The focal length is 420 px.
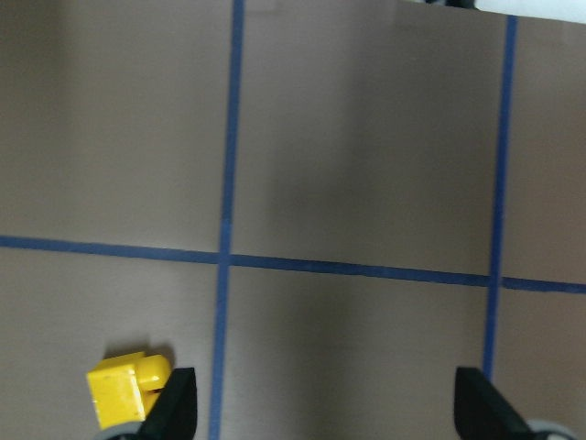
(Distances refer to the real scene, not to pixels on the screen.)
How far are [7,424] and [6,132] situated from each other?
0.823 feet

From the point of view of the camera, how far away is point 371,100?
0.373 metres

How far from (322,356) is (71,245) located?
0.237 m

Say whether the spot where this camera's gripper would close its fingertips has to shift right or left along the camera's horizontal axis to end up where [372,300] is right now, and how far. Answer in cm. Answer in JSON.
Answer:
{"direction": "right", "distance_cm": 5.6}

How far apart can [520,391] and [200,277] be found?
1.009 ft

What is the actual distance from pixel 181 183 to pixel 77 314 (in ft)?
0.472

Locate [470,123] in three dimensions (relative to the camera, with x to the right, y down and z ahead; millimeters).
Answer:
(156, -88, 378)

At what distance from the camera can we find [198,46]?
1.194 feet

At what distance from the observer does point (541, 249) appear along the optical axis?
38.4 centimetres

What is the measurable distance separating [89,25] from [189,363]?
0.990 feet

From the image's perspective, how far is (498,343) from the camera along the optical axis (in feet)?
1.261

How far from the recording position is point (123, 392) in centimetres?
33.8

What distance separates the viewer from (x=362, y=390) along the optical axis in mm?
380

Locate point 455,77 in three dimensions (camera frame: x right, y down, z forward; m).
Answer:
(0.142, -0.128, 0.376)

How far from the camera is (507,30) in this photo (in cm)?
37.8

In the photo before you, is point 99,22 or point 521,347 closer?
point 99,22

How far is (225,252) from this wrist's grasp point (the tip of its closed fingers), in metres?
0.224

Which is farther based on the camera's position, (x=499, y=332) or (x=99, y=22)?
(x=499, y=332)

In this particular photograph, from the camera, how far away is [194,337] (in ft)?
1.216

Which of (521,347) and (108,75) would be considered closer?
(108,75)

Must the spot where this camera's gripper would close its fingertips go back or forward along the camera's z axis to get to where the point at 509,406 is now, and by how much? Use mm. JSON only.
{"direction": "back", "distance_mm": 42}

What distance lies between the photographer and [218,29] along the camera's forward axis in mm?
365

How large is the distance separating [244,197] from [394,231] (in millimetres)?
136

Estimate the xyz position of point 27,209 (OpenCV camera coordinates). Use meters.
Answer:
(-0.227, -0.010, 0.359)

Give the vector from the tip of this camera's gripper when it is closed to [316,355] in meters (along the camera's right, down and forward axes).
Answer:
(0.006, 0.061, 0.216)
